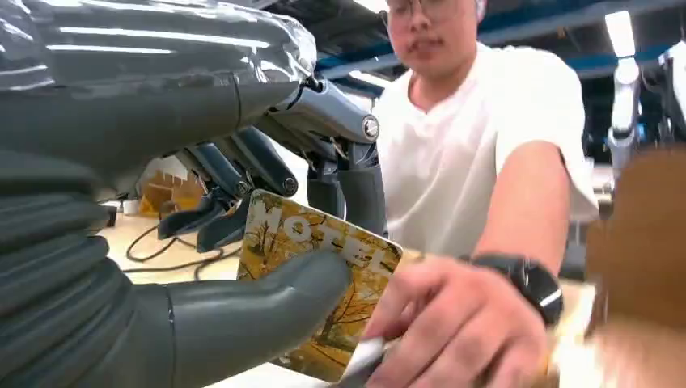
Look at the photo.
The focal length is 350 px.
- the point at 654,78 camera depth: 1.56 meters
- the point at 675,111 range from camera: 1.50 meters
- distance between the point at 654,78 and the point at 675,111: 0.18 meters
